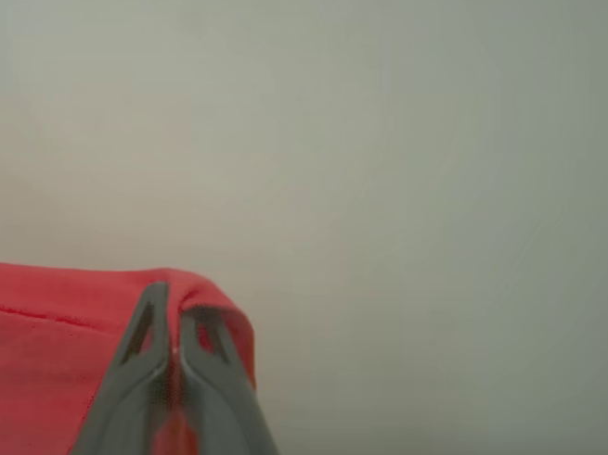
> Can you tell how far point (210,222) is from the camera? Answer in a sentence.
Relative to the camera, point (210,222) sits at a depth of 35.5 cm.
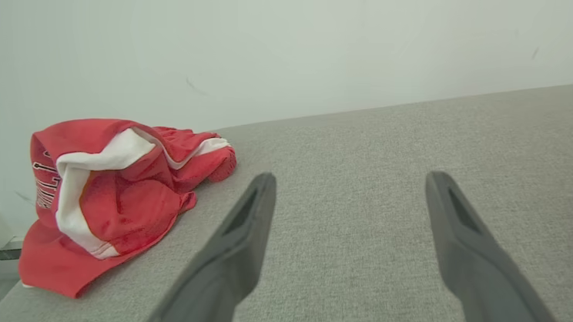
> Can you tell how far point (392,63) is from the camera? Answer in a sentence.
Relative to the camera, point (392,63) sits at a depth of 61.1 cm.
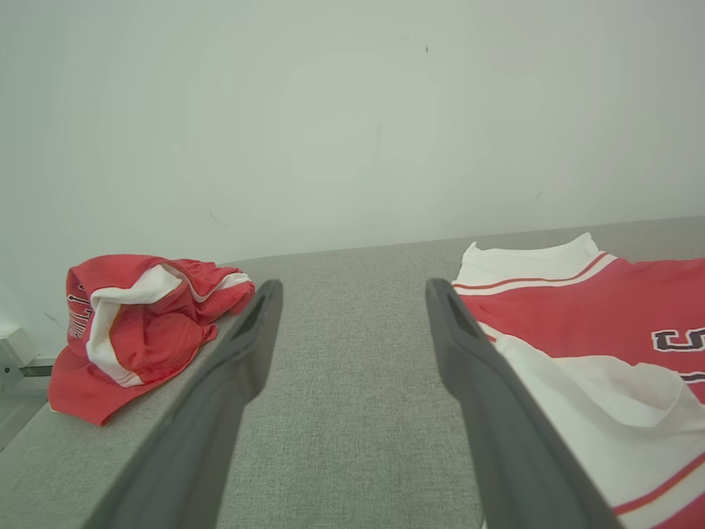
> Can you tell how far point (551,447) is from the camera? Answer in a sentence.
Relative to the camera, point (551,447) sits at a depth of 6.2 cm.
